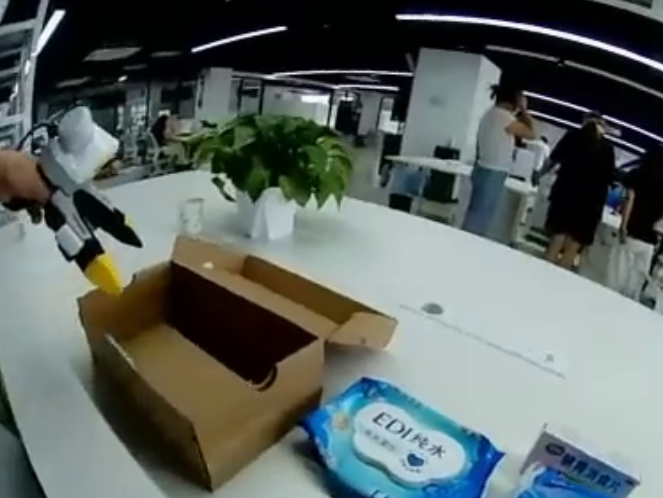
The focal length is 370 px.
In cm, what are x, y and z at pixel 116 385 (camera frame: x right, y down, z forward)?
(-25.6, 13.8, 36.4)

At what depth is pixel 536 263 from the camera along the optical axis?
0.972 m

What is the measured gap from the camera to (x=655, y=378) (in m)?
0.467

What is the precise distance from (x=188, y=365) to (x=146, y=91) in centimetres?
696.9

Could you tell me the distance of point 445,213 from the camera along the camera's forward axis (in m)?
4.613

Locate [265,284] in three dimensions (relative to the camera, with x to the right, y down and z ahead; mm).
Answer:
(-108, 55, 604)

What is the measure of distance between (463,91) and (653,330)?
538.5 cm

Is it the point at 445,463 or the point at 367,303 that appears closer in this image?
the point at 445,463

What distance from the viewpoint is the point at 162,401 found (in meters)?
0.260

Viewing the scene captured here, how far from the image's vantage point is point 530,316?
635 millimetres

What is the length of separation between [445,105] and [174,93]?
4.624 m

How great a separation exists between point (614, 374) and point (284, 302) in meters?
0.555

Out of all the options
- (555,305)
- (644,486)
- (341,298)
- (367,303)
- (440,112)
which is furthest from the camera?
(440,112)

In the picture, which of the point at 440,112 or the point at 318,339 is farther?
the point at 440,112

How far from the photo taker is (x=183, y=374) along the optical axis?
0.408 meters

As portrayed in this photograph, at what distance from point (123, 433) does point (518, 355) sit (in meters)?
0.543

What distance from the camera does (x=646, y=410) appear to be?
0.383m

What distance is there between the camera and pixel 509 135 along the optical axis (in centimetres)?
246.5

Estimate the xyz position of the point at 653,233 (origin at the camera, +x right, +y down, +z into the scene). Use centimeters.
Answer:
(226.3, -29.5, 199.2)

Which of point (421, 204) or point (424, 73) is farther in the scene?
point (424, 73)

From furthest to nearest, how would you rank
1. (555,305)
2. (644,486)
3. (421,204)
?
(421,204) > (555,305) > (644,486)

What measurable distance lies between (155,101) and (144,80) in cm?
48.7

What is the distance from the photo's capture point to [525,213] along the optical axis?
316.6cm
